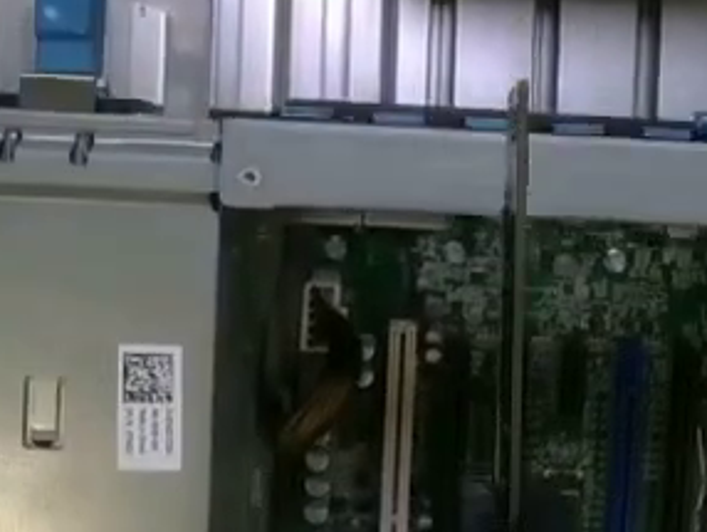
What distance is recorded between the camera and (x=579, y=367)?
1.144 ft

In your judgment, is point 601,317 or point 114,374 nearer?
point 114,374

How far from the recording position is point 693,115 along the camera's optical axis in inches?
14.16

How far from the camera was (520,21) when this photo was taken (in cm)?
35.9

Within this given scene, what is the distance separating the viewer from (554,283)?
0.347 meters

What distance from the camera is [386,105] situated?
1.168 ft

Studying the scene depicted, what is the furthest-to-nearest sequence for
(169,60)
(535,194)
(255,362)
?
(255,362), (169,60), (535,194)

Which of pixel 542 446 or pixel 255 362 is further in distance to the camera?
pixel 542 446

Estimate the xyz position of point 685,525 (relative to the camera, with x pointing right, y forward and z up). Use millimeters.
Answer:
(121, 351, -95)

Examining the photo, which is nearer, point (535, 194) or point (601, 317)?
point (535, 194)

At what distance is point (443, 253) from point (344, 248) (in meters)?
0.035

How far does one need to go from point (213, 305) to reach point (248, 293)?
48mm

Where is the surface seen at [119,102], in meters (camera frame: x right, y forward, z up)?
(-0.052, 0.220, 0.037)

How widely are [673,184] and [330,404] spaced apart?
127 millimetres

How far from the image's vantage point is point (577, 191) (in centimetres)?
19.4

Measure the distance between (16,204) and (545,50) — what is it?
0.734 ft

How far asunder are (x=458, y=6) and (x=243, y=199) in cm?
19.3

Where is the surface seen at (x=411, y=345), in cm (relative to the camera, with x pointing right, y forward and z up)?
(2.0, 33.5, -2.7)

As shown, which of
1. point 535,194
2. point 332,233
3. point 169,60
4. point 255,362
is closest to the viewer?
point 535,194

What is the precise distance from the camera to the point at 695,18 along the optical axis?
35.7 centimetres

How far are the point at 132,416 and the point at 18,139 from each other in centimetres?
6.0

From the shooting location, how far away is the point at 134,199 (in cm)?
19.8

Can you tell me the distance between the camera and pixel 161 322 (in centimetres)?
20.1
